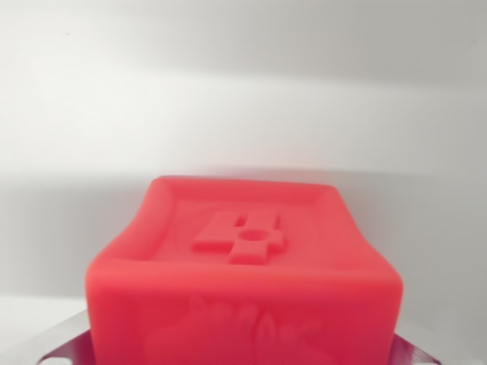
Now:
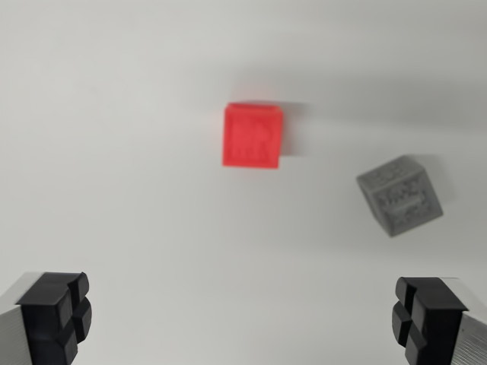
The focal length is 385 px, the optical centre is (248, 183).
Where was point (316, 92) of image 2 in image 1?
[471, 136]
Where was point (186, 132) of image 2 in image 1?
[23, 268]
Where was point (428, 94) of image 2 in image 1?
out of view
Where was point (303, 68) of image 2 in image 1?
[431, 48]
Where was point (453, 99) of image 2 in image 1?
out of view
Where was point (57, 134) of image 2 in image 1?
out of view
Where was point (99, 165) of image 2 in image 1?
out of view
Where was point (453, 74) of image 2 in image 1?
out of view
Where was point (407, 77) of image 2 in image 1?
out of view
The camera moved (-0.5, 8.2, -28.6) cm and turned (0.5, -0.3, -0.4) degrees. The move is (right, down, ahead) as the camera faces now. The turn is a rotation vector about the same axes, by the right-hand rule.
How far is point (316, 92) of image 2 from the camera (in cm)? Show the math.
Same point in image 1: (471, 136)
Lens distortion: small
Without the rotation = (471, 136) rotated by (-0.5, 0.3, 0.4) degrees = (474, 141)
Parallax in x = 474 - 316 = 158 px
Pixels from centre = 474 - 248 = 226 px
Depth = (focal length * move right - pixels from centre * move ahead) / parallax = (385 * (-0.5) - 226 * (-28.6)) / 158 = (-192.5 - (-6463.6)) / 158 = 6271.1 / 158 = 39.7 cm
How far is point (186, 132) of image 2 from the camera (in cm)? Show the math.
Same point in image 1: (23, 268)
Lens distortion: small
Without the rotation = (23, 268) rotated by (-0.5, 0.3, 0.4) degrees = (25, 270)
Parallax in x = 25 - 186 = -161 px
Pixels from centre = 25 - 248 = -223 px
Depth = (focal length * move right - pixels from centre * move ahead) / parallax = (385 * (-0.5) - (-223) * (-28.6)) / (-161) = (-192.5 - 6377.8) / (-161) = -6570.3 / (-161) = 40.8 cm
